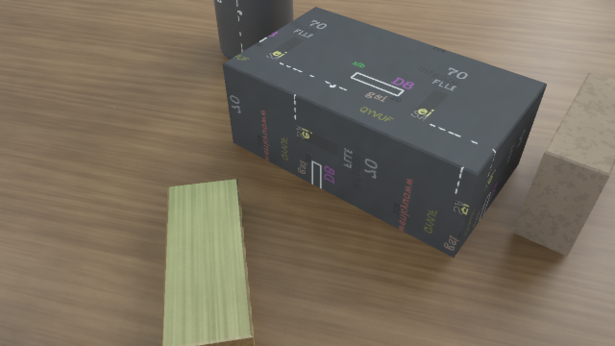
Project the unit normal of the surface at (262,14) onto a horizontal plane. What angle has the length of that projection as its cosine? 0°
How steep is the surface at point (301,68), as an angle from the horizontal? 0°
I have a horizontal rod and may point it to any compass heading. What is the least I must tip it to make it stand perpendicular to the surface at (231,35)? 0°
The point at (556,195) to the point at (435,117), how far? 0.06 m
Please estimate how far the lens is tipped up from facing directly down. 47°
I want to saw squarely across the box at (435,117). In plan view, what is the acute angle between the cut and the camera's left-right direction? 52°
